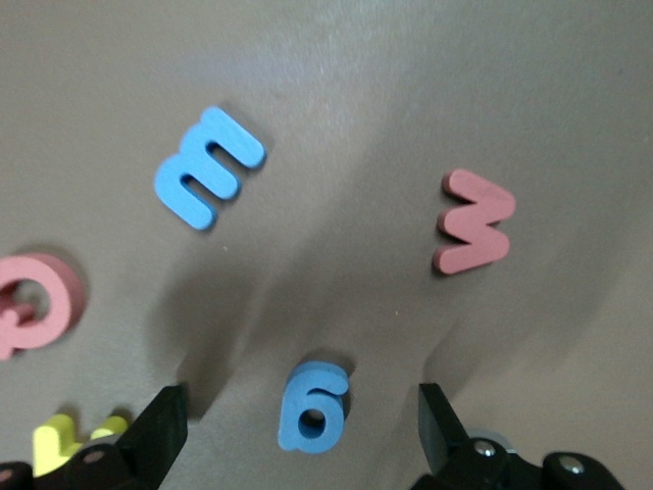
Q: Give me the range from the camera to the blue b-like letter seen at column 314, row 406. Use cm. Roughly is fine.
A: 15 cm.
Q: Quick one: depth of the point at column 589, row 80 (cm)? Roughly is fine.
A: 14 cm.
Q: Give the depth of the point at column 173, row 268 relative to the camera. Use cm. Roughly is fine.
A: 14 cm.
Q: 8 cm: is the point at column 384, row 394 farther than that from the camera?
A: Yes.
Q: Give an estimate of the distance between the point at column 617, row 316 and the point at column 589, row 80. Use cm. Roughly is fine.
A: 9 cm.
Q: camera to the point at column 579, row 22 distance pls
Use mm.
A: 135 mm.
